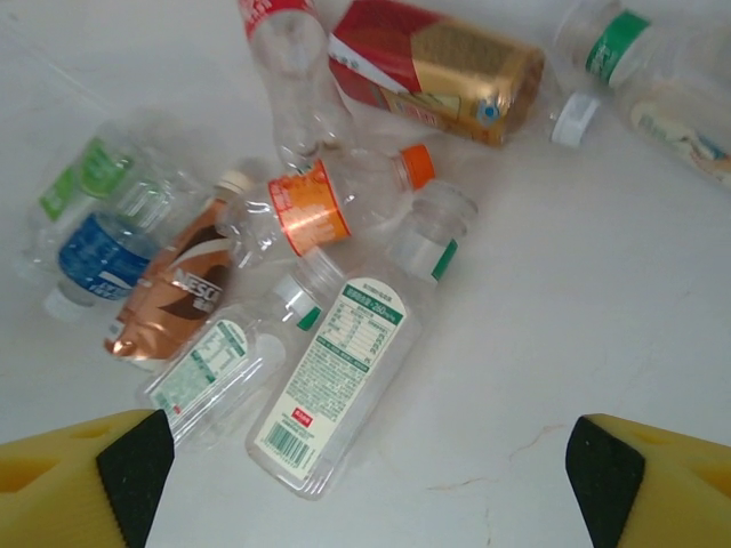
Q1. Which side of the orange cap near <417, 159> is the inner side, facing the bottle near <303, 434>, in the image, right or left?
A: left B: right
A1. A

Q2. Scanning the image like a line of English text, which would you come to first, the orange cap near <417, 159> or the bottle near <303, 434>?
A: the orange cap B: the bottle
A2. B

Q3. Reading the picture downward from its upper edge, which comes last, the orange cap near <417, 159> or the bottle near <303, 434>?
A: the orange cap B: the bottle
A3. B

